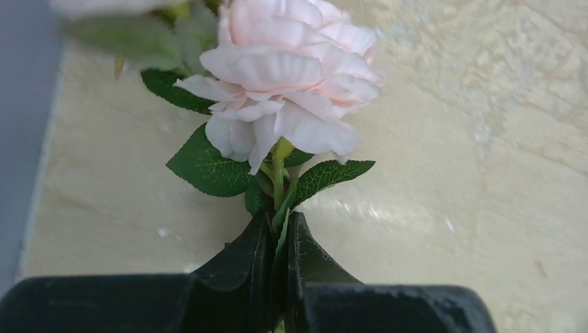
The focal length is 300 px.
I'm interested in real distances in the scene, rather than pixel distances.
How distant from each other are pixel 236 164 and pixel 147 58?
0.05 metres

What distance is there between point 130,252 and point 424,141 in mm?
161

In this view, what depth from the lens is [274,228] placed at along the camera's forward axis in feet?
0.38

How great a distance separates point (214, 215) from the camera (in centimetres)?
14.8

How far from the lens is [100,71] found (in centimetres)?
13.4

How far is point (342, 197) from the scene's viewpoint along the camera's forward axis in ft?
0.52

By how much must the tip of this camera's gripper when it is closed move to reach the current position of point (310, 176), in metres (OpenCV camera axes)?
(0.013, -0.020, -0.016)

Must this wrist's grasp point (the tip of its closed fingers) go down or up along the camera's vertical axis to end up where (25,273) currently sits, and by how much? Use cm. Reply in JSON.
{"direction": "down", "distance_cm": 2.5}

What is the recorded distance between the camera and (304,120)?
0.10 m

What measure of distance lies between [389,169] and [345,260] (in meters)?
0.06

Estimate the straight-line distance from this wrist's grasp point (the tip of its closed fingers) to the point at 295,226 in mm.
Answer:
35

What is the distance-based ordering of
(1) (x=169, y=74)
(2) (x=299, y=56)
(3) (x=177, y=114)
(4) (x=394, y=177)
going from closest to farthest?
1. (2) (x=299, y=56)
2. (1) (x=169, y=74)
3. (3) (x=177, y=114)
4. (4) (x=394, y=177)

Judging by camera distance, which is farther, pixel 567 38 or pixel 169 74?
pixel 567 38

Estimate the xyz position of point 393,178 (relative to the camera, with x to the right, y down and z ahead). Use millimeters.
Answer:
(52, 6, 162)

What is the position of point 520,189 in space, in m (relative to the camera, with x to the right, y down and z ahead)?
(0.133, 0.013, 0.177)

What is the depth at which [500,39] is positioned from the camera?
0.543 ft

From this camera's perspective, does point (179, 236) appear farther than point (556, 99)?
No

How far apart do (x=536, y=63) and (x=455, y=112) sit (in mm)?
58

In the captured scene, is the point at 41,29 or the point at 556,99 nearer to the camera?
the point at 41,29

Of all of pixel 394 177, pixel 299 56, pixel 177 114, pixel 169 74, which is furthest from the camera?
pixel 394 177

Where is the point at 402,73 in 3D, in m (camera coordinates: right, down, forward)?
(0.055, -0.050, 0.158)

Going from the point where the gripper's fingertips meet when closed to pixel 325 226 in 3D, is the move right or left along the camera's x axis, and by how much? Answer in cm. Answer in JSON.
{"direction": "right", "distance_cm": 2.2}

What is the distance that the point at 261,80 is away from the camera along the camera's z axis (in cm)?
9.5

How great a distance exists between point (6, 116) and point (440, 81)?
208mm

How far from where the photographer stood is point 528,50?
169 millimetres

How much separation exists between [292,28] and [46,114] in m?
0.12

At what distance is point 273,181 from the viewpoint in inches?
4.95
